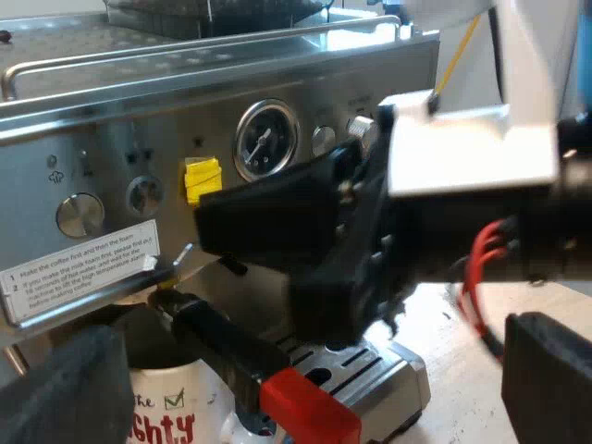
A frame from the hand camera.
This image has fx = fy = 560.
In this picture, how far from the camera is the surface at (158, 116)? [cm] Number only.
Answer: 24.9
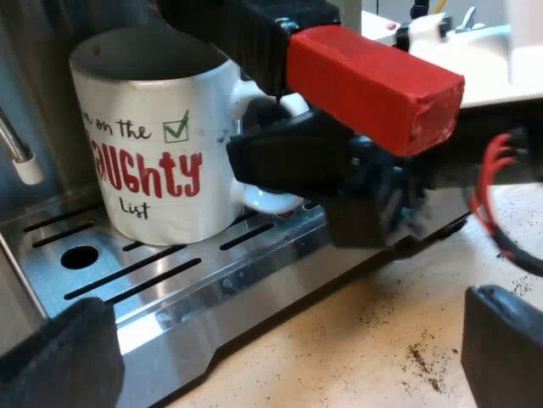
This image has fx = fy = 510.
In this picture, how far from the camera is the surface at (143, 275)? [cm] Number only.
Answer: 26.4
